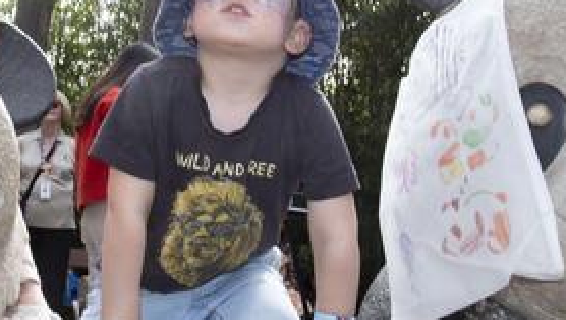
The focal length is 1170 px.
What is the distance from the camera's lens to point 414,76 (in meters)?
2.29

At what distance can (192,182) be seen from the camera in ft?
8.05

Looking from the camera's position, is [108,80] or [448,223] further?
[108,80]

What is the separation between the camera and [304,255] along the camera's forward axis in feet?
22.4

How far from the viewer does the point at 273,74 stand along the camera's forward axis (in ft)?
8.48

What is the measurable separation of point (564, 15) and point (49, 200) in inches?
127

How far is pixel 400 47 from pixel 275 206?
5.00 m

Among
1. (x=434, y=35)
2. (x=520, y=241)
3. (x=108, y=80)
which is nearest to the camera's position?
(x=520, y=241)

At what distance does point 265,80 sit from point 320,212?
0.32 meters

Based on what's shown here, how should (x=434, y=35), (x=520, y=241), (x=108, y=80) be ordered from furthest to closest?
(x=108, y=80) > (x=434, y=35) > (x=520, y=241)

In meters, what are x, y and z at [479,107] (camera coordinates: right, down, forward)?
(0.34, -0.09, 2.04)

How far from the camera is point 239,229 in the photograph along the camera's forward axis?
2.47 m

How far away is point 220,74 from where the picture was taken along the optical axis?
99.4 inches

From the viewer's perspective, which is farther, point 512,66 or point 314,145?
point 314,145

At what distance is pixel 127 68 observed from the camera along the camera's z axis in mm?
4118

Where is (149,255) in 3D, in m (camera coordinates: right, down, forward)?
(-0.28, 0.20, 2.50)

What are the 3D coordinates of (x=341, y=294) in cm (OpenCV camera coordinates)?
(11, 27, 239)

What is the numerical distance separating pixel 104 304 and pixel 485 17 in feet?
3.05

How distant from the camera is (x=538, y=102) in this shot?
2.04m

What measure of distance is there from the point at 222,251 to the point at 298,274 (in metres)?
3.25

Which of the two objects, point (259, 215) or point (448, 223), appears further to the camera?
point (259, 215)

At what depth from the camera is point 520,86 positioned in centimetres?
206

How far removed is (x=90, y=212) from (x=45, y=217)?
1240 mm
